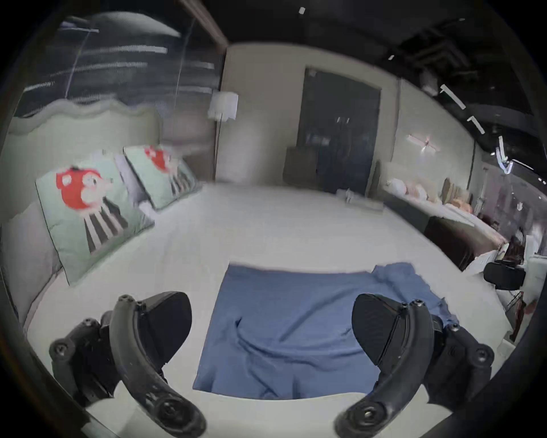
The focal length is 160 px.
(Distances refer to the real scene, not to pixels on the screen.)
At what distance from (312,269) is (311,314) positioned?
152 millimetres

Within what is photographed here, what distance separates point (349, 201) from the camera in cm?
100.0

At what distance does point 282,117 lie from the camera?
2.292 metres

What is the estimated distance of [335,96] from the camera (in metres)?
2.099

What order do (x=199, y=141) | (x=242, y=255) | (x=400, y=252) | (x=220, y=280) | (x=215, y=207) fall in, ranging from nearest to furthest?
(x=220, y=280) → (x=242, y=255) → (x=400, y=252) → (x=215, y=207) → (x=199, y=141)

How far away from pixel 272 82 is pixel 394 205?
9.062 feet

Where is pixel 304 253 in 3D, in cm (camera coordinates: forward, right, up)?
(50.0, 9.6, -11.0)

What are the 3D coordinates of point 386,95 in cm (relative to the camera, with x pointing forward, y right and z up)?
(195.2, 210.2, 230.2)

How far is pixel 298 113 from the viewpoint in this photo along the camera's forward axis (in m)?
2.264

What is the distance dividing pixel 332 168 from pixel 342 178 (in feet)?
0.914

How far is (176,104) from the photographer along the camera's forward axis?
121.9 centimetres

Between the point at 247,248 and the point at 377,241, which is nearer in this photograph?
the point at 247,248

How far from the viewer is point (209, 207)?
0.752 meters

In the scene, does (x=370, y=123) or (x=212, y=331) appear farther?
(x=370, y=123)

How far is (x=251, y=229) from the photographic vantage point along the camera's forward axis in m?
0.607

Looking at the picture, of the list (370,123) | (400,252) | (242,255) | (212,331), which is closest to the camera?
(212,331)

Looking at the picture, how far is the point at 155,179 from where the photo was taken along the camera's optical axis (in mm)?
669

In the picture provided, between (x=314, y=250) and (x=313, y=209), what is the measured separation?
1.322 feet

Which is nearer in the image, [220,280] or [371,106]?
[220,280]

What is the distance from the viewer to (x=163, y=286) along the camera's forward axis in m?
0.307

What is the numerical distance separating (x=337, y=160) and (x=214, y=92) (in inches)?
92.88

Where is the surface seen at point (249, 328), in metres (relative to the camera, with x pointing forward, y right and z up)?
(0.257, -0.046, -0.207)

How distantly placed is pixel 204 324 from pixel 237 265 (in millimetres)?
186
